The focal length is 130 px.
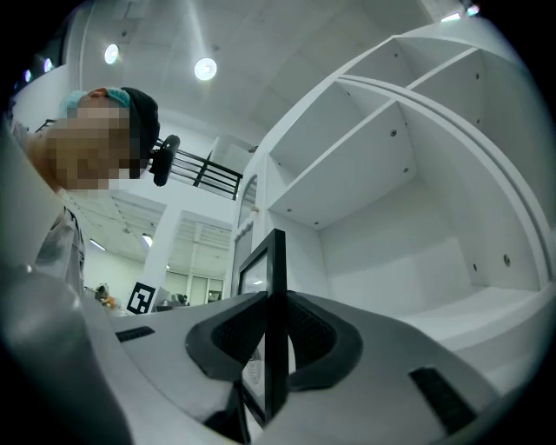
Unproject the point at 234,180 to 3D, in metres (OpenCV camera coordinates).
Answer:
(-0.881, -0.920, 2.485)

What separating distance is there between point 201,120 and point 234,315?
13.839 ft

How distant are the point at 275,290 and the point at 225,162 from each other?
310.1 cm

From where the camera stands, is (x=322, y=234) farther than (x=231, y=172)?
No

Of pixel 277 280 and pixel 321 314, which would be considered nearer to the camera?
pixel 321 314

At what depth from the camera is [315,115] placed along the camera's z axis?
1.421ft

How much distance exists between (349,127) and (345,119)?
4.4cm

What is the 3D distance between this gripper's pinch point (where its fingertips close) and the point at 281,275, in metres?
0.02

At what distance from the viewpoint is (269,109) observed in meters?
2.93

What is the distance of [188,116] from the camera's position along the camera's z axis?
232.0 cm

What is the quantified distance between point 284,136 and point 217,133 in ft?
11.73

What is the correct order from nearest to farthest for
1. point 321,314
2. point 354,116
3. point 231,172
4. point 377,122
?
point 321,314, point 377,122, point 354,116, point 231,172

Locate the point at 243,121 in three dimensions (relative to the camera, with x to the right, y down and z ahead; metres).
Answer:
(-0.978, -2.996, 3.100)

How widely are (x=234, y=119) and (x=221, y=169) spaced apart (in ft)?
6.29

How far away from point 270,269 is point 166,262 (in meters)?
1.69

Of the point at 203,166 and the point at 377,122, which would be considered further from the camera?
the point at 203,166

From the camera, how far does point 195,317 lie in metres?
0.06

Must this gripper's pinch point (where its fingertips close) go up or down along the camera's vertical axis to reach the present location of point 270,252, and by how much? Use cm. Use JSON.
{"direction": "up", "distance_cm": 2.8}

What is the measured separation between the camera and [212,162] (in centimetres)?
234.2

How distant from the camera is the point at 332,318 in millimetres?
64

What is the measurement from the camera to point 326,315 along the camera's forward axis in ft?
0.22

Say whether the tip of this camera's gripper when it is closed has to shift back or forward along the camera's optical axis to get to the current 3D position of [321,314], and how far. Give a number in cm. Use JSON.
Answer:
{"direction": "back", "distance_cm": 3.7}

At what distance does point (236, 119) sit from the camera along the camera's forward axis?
3.00m

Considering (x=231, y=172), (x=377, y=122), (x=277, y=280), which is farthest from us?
(x=231, y=172)

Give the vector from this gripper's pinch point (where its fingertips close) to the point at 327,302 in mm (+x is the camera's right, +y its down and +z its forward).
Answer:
(43, 3, -21)

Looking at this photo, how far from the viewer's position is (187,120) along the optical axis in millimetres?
2364

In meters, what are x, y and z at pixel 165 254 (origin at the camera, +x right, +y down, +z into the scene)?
(-1.286, 0.321, 1.215)
